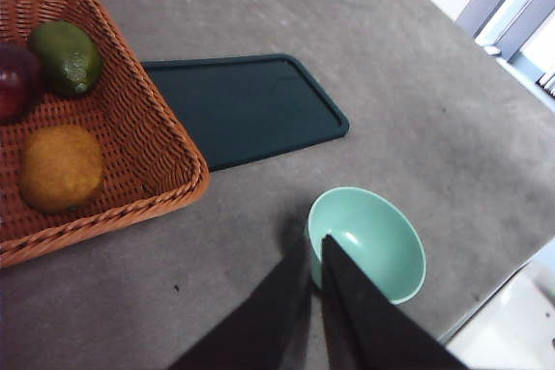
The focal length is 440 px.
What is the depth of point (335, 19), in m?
0.827
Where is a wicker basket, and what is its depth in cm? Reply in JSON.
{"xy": [156, 167], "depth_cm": 38.6}
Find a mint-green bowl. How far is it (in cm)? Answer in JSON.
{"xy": [370, 229], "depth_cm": 45.3}
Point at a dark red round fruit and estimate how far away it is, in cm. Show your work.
Position in the image: (20, 66)
Edge pixels: (21, 46), (21, 116)
Apparent size = 116 - 46 = 70 px
Real size: about 5.7 cm
Distance from the camera = focal length * real size / apparent size = 440 * 5.7 / 70 = 35.8 cm
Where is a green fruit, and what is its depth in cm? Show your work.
Position in the image: (68, 53)
Edge pixels: (50, 22), (84, 92)
Apparent size = sqrt((84 - 50)^2 + (92 - 22)^2) = 78 px
Real size: about 7.4 cm
Distance from the camera = focal length * real size / apparent size = 440 * 7.4 / 78 = 41.7 cm
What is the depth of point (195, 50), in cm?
57.7
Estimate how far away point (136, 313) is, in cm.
32.9
